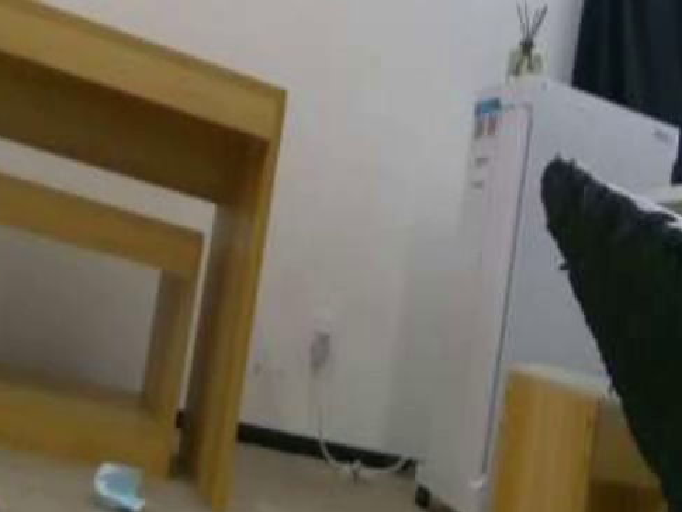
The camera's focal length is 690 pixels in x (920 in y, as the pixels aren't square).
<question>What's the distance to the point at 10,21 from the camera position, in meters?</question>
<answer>1.334 m</answer>
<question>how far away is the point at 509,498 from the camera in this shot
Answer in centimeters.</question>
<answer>171.5 cm</answer>
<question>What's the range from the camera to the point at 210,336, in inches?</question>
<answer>68.8 in</answer>
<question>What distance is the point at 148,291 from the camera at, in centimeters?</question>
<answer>208.4 cm</answer>
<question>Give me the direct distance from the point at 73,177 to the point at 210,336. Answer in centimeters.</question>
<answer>65.0 cm</answer>
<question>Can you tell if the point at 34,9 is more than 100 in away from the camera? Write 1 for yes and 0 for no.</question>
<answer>0</answer>
